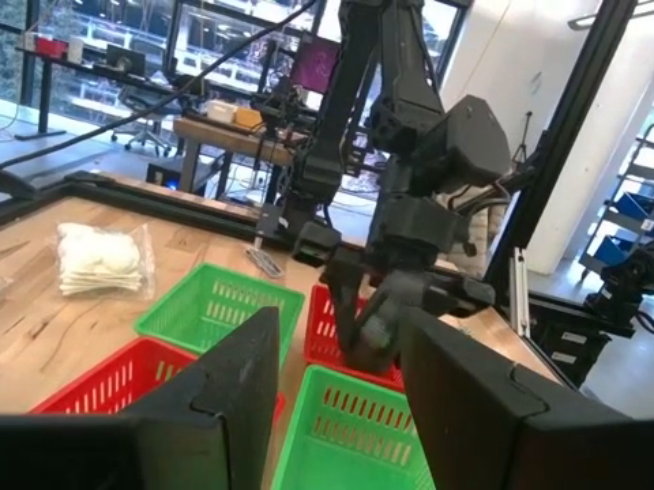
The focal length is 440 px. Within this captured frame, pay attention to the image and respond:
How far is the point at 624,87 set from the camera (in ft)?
13.109

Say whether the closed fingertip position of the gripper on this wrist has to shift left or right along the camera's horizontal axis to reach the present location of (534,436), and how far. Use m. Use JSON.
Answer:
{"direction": "right", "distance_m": 0.022}

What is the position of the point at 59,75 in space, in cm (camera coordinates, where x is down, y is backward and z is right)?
(-168.1, -422.1, -265.2)

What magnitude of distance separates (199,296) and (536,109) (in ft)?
14.212

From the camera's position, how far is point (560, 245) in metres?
4.478

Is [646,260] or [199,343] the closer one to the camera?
[199,343]

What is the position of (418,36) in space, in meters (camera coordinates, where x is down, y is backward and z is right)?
(-0.238, -0.507, 0.104)

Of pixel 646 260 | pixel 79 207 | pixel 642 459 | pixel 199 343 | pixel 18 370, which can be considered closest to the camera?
pixel 642 459

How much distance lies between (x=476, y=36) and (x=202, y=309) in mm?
4262

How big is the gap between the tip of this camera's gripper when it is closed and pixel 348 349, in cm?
26.8

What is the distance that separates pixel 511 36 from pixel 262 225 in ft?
13.315

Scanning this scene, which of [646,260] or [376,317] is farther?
[646,260]

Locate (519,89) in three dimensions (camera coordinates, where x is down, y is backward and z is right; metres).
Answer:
(-1.396, -4.027, 1.720)

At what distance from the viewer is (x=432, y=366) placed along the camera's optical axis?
0.281 ft

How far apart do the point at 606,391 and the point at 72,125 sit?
499.0cm

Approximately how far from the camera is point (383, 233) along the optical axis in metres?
0.384

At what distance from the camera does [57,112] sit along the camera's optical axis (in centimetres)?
432.3

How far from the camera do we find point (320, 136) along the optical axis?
66.6cm

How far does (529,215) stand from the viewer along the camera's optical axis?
73.3 centimetres

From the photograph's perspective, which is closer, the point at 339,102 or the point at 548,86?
the point at 339,102

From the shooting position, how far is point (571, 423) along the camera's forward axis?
0.057 metres

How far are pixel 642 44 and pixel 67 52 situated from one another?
5.053 m

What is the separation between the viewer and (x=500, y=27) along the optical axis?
394.6 cm

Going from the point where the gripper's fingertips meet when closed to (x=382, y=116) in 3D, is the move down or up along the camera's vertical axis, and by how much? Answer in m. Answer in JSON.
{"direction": "up", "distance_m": 0.150}

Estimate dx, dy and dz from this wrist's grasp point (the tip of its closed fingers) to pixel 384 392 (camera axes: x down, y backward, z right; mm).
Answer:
(91, -222, 39)

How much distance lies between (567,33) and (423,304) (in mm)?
4449

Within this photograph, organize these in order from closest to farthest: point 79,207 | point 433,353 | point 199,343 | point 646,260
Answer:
point 433,353
point 199,343
point 79,207
point 646,260
